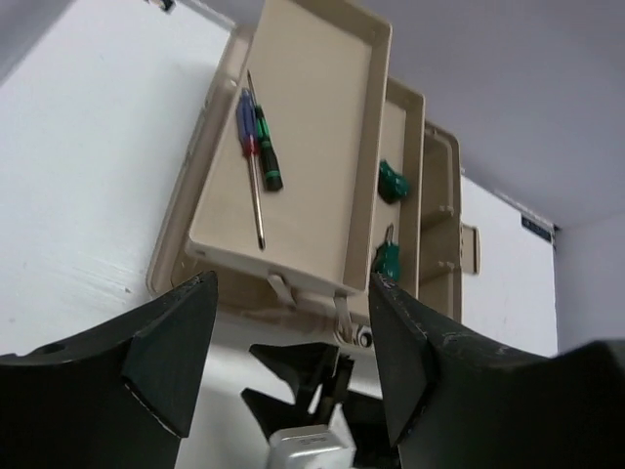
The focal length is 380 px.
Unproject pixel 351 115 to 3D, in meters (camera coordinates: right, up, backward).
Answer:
(0.057, 0.151, -0.474)

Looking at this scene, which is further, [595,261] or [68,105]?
[595,261]

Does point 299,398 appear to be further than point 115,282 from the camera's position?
No

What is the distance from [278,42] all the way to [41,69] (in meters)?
0.332

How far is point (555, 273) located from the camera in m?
0.930

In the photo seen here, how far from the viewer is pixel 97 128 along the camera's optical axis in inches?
20.71

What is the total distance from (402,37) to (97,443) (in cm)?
71.0

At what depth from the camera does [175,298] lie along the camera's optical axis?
4.43 inches

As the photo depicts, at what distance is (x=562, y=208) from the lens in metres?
0.913

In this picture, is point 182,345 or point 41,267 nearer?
point 182,345

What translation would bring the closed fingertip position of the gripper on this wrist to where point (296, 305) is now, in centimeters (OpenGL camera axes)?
(-0.4, -5.5, -26.3)

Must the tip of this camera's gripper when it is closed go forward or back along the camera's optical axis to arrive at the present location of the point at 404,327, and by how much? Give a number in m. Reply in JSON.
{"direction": "back", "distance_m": 0.057}

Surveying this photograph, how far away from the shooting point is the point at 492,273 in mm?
805

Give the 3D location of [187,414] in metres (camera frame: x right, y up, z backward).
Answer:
(-0.036, -0.054, -0.116)

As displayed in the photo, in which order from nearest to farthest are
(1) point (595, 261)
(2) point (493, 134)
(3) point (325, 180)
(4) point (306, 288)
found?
(4) point (306, 288), (3) point (325, 180), (2) point (493, 134), (1) point (595, 261)

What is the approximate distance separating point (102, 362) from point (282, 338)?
50.1 centimetres

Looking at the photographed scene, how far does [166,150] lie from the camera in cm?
56.1

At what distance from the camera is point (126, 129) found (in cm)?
54.4

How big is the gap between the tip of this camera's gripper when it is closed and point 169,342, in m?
0.059

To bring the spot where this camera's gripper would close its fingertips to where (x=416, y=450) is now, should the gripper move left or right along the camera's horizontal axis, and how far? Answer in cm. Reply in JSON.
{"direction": "right", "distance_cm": 3.0}

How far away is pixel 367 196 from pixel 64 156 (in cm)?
39.5

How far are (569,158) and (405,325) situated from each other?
87.5cm

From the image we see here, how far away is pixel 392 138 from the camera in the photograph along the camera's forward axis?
59.3 cm

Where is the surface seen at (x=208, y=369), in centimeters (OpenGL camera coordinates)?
(-12.6, -17.1, -49.8)

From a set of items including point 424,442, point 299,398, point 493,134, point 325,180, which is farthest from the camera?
point 493,134

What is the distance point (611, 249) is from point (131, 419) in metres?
1.077

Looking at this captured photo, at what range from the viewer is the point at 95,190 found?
1.644 feet
